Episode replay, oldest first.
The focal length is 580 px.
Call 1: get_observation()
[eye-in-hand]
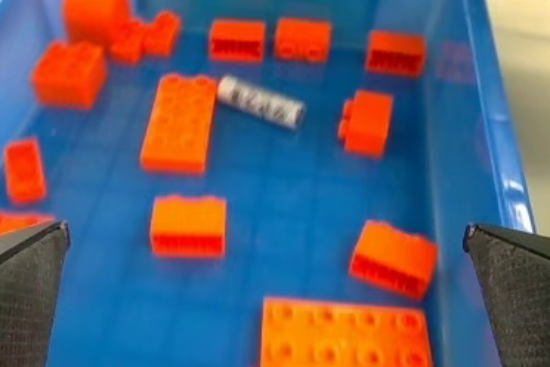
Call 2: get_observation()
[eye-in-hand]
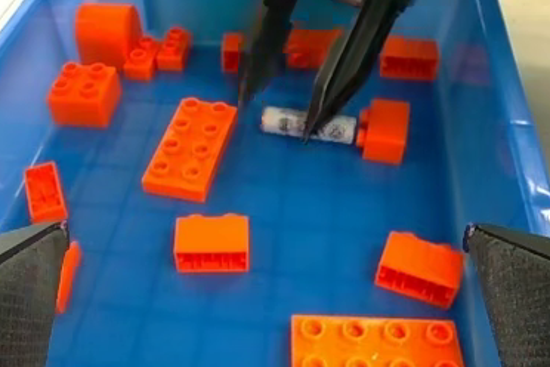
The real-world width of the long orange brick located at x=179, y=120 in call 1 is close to 30 millimeters.
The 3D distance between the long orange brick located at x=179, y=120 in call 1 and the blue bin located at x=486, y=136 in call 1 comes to 141 millimeters.
